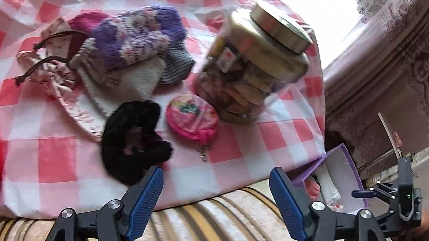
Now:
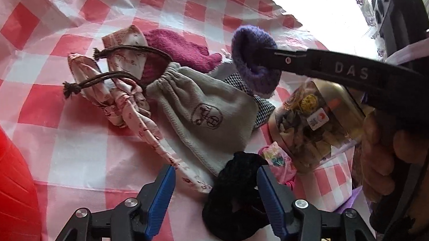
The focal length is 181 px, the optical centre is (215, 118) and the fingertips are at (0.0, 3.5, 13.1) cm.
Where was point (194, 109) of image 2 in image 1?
[102, 73]
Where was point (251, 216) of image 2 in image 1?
[135, 157]
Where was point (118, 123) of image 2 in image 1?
[51, 93]
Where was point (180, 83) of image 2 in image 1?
[91, 54]
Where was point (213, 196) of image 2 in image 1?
[104, 141]
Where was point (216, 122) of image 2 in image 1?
[116, 81]
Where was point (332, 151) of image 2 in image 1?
[267, 97]
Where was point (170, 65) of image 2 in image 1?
[85, 41]
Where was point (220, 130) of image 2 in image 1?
[122, 87]
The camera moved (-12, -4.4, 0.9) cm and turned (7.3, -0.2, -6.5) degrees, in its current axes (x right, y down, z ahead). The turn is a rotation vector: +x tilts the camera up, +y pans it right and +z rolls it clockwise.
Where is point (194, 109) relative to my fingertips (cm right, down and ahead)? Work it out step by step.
In image 1: (102, 73)
Lens distortion: too large to triangulate
Depth by eye: about 19.2 cm
Right of the camera = (x - centre x) * depth / focal length = (194 - 215) * 19.2 / 181 = -2.2 cm
Down from the camera = (y - centre y) * depth / focal length = (109 - 118) * 19.2 / 181 = -1.0 cm
From the fingertips = (right, down, depth) - fingertips = (-2.2, -1.0, 19.2) - (0.0, 3.5, 13.1) = (-2.2, -4.5, 6.1) cm
Would the fingertips close on that exact spot? no
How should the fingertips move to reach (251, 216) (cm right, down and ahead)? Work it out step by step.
In image 1: (135, 157)
Lens distortion: too large to triangulate
Depth by eye: about 15.5 cm
Right of the camera: about 3.5 cm
Down from the camera: about 9.4 cm
From the fingertips = (right, down, depth) - fingertips = (3.5, 9.4, 15.5) - (0.0, 3.5, 13.1) = (3.5, 5.9, 2.4) cm
Would the fingertips close on that exact spot? no
